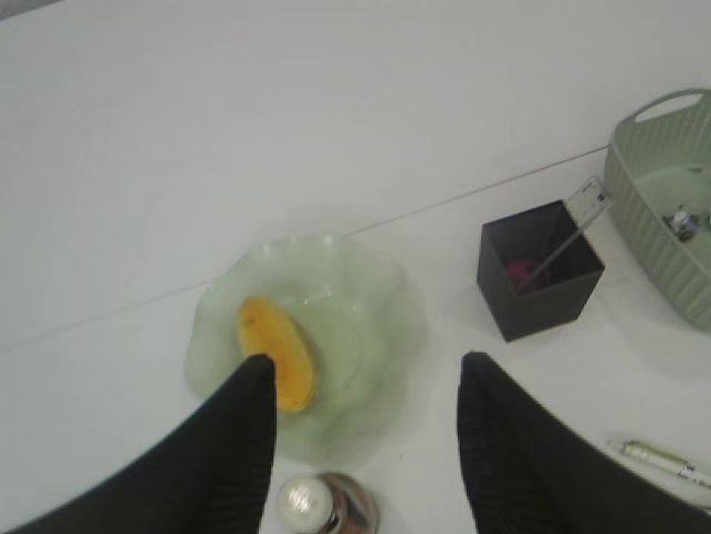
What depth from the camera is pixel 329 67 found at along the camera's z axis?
2.403ft

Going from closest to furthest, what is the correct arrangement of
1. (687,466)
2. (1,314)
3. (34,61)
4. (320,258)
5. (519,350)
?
(687,466), (519,350), (320,258), (1,314), (34,61)

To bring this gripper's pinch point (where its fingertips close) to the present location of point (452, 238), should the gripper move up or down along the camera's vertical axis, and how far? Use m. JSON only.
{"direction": "up", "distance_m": 0.042}

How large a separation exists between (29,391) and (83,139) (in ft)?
1.101

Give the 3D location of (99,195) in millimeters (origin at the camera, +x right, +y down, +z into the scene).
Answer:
(-316, -65, 677)

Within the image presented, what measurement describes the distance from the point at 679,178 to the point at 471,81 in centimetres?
25.9

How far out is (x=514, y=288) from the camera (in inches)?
16.74

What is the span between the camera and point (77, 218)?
26.12 inches

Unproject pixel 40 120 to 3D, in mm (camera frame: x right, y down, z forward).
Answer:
(-435, -176, 760)

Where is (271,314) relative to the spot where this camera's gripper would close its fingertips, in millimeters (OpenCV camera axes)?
(-79, 28, 374)

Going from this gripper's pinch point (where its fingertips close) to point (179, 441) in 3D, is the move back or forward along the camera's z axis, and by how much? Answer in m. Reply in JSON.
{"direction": "back", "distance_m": 0.037}

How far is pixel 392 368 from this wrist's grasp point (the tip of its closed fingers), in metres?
0.374

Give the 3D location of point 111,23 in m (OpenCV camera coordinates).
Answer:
(-0.376, -0.344, 0.847)

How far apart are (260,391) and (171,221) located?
0.576 metres

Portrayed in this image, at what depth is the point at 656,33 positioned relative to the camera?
679mm

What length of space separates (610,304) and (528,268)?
99mm

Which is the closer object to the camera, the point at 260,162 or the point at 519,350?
the point at 519,350

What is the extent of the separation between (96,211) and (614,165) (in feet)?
1.884

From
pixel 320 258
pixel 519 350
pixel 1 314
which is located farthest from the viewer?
pixel 1 314

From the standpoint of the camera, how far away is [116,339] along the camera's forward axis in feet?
1.883

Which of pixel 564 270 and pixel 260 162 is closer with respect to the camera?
pixel 564 270

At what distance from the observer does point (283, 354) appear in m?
0.471

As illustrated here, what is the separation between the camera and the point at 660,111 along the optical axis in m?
0.600

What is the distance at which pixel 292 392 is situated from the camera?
18.10 inches

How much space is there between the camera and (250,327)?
48.7 cm

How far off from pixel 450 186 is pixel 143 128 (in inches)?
16.19

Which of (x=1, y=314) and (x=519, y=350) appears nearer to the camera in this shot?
(x=519, y=350)
